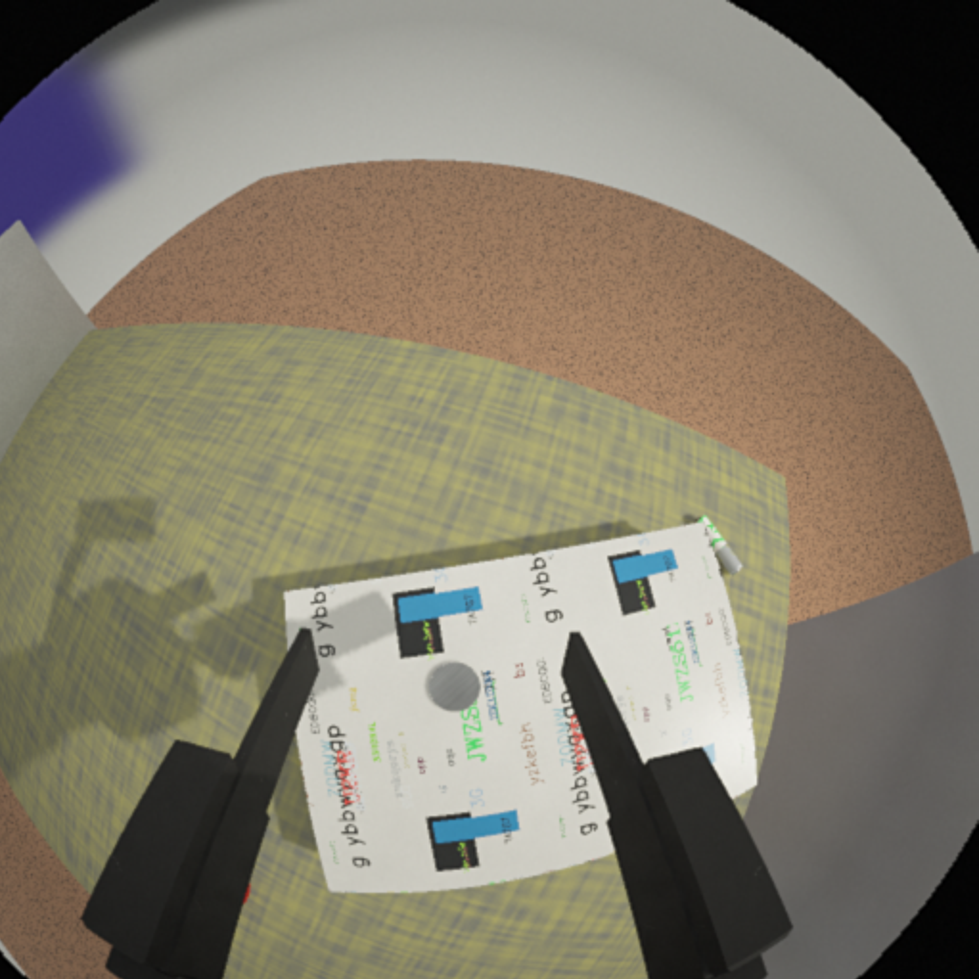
Operator: lateral delta fingertips to the battery
Robot: 7.1 in right
Operator: can u tell if the book is left or right of gripper
Robot: right
Operator: What left-right shift would put the TCP in line with pixel x=267, y=355?
Robot: 6.2 in left
Operator: Along the gripper's pointing direction, would the battery lie beyond a 1.9 in advance? Yes or no?
Robot: yes
